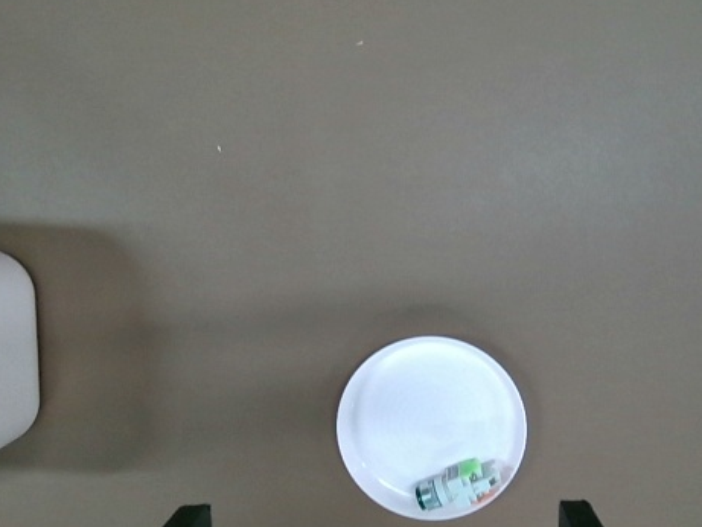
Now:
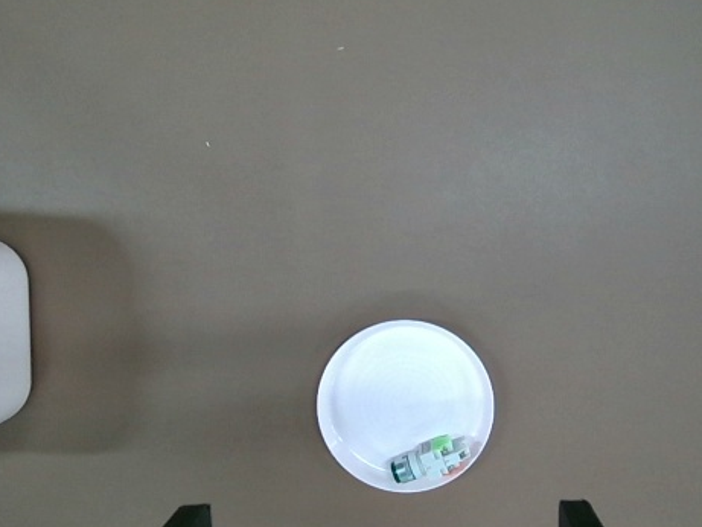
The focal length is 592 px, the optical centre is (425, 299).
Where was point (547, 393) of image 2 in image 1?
[583, 414]
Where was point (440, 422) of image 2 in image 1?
[469, 444]
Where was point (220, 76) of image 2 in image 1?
[231, 75]
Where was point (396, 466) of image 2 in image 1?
[421, 492]
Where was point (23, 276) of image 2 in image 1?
[29, 289]
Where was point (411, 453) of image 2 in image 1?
[438, 477]
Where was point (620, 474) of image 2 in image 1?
[663, 501]
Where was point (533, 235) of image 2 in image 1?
[569, 243]
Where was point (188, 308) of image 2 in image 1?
[200, 322]
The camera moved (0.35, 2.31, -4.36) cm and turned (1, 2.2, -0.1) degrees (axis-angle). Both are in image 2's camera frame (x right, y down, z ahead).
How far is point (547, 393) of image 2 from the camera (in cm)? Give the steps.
In image 1: (583, 414)
Lens distortion: small
Corrected for the turn = (583, 414) rotated by (-1, -2.2, 0.1) degrees = (559, 424)
Disparity in y = 424 − 393 = 31 px
Pixels from centre = 424 − 299 = 125 px
Depth = (focal length × move down − pixels from centre × move ahead) / disparity = (592 × 2.31 − 125 × (-4.36)) / 31 = (1367.52 − (-545)) / 31 = 1912.52 / 31 = 61.7 cm
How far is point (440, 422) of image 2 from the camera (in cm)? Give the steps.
In image 1: (469, 444)
Lens distortion: small
Corrected for the turn = (469, 444) rotated by (-1, -2.2, 0.1) degrees = (446, 455)
Disparity in y = 455 − 422 = 33 px
Pixels from centre = 455 − 299 = 156 px
Depth = (focal length × move down − pixels from centre × move ahead) / disparity = (592 × 2.31 − 156 × (-4.36)) / 33 = (1367.52 − (-680.16)) / 33 = 2047.68 / 33 = 62.1 cm
